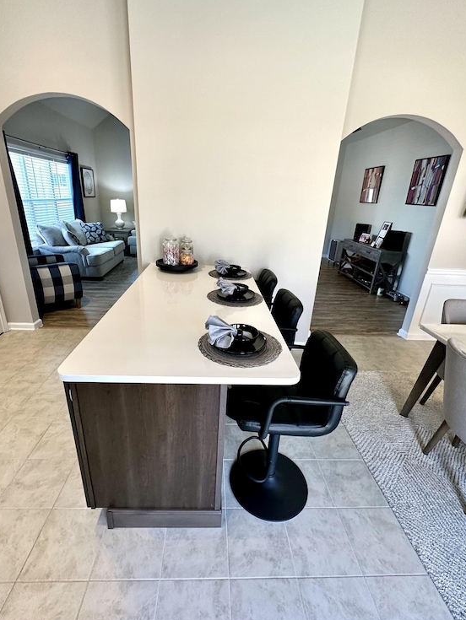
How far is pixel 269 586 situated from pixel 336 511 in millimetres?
488

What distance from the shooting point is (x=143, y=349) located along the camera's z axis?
3.72 feet

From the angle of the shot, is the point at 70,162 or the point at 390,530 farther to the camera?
the point at 70,162

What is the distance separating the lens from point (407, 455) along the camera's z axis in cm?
184

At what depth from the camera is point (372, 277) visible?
4900 millimetres

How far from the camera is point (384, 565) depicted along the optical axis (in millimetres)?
1278

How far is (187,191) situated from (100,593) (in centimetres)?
255

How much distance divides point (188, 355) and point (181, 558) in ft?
2.88

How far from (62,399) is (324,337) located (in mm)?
1886

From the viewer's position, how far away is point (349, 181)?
6.77 meters

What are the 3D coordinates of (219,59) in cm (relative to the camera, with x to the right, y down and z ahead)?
(-11, -194, 217)

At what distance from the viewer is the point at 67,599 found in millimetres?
1081

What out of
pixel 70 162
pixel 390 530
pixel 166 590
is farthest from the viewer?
pixel 70 162

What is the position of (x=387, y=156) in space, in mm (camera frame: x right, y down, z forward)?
(2792, -2796, 5270)

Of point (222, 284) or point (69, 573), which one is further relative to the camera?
point (222, 284)

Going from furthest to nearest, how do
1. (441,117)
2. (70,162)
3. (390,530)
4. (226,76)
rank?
1. (70,162)
2. (441,117)
3. (226,76)
4. (390,530)

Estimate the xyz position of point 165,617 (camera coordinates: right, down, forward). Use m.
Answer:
(-0.25, 1.12, 1.06)

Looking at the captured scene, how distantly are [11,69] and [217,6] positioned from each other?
1756 mm

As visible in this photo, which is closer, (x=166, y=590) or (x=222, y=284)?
(x=166, y=590)

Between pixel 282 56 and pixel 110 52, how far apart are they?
54.4 inches

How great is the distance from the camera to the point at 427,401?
2.34 metres

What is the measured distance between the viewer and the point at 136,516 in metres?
1.29

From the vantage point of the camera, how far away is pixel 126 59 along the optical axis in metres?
2.25
